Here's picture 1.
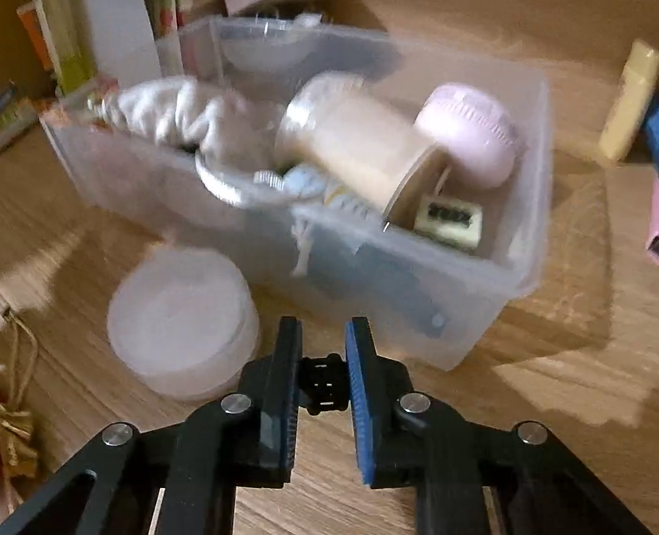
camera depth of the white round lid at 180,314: 14.2 centimetres.
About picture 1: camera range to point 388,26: 29.9 centimetres.
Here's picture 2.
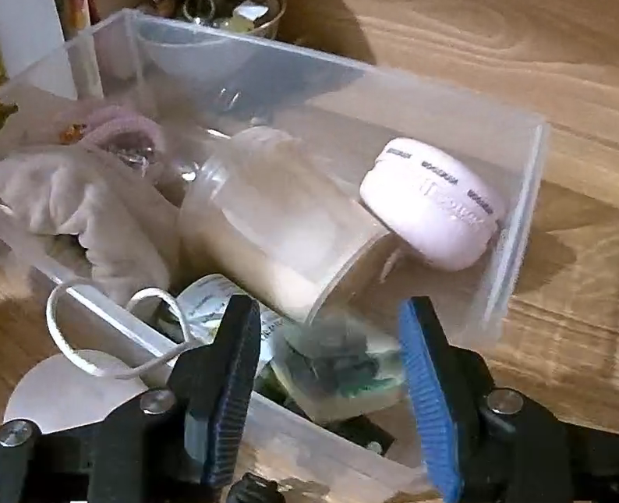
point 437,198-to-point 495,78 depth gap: 12.0 centimetres.
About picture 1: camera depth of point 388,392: 8.6 centimetres.
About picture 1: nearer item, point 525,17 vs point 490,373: Point 490,373.
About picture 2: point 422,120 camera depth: 21.3 centimetres.
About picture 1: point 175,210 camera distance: 16.8 centimetres.
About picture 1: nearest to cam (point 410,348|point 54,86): Point 410,348.
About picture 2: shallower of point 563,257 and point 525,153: Point 525,153.
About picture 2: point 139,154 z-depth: 24.8 centimetres.
